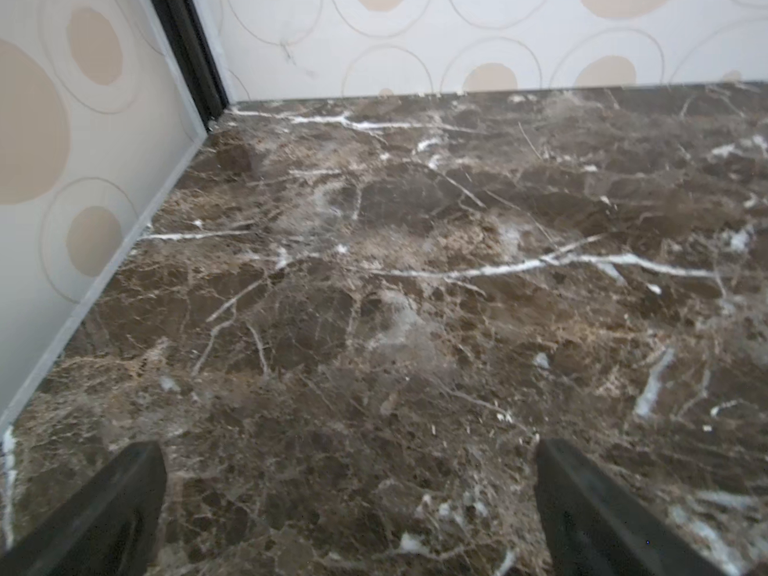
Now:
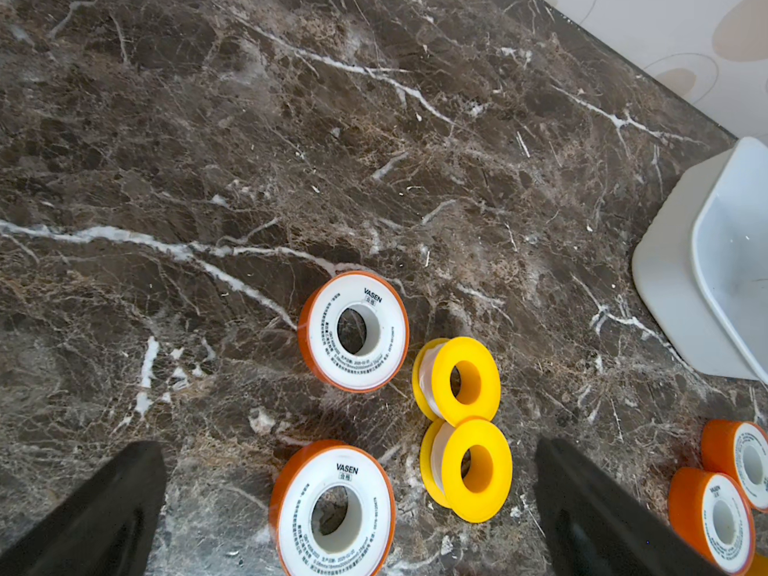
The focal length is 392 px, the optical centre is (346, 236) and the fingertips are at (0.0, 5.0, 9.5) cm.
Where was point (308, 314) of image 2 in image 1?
out of view
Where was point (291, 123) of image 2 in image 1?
[474, 372]
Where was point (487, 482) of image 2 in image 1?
out of view
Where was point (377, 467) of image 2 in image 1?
out of view
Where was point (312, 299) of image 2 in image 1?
out of view
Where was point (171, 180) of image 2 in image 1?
[337, 527]
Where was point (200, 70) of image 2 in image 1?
[345, 347]
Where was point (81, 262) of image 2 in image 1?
out of view
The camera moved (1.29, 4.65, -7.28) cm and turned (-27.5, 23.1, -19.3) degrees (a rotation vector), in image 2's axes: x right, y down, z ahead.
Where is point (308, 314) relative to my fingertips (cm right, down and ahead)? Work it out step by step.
Same point in image 1: out of view, so can't triangulate
Depth by eye: about 24.5 cm
Right of the camera: about -2.4 cm
Down from the camera: about 4.6 cm
Offset = (right, down, depth) - fingertips = (-2.4, 4.6, 24.5) - (0.0, 5.0, 9.5) = (-2.4, -0.4, 15.0) cm
If I closed now, would that point be between the fingertips? no
